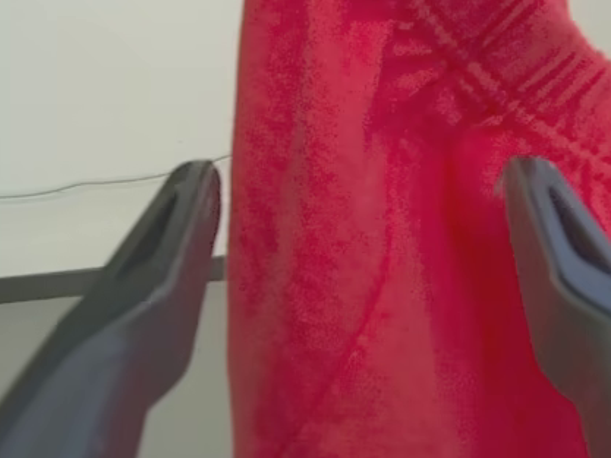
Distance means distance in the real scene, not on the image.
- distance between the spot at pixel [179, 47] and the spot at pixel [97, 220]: 11.6in
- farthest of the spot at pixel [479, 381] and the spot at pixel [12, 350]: the spot at pixel [12, 350]
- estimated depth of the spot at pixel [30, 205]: 41.7in
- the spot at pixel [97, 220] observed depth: 42.8in
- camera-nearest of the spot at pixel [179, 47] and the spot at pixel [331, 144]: the spot at pixel [331, 144]
